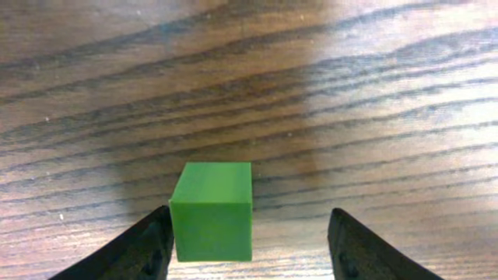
1. Alignment to the green cube at column 212, row 211, two components please: lateral and vertical. Give it in centimeters. A rough figure will do. Number only. Positive means right and up.
[-1, 2]
2. If I'm looking through this camera, how far away is the green cube at column 212, row 211 (centimeters)? A rough figure will do. Number only.
8
